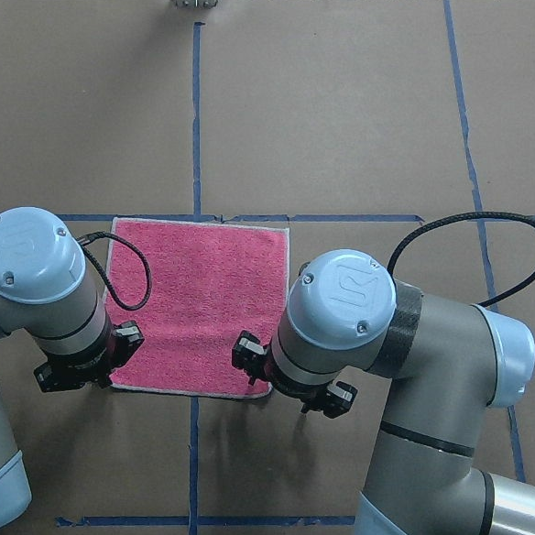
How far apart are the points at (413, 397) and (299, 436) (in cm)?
30.8
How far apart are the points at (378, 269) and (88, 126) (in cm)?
59.4
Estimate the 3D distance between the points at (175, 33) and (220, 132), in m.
0.201
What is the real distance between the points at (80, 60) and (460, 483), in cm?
80.9
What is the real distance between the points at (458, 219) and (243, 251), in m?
0.305
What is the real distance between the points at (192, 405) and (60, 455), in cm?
17.2
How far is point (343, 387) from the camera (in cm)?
68.8
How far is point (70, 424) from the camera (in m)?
0.794
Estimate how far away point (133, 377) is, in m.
0.815
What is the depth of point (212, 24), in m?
1.021
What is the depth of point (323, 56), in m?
0.997
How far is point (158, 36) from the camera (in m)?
1.017
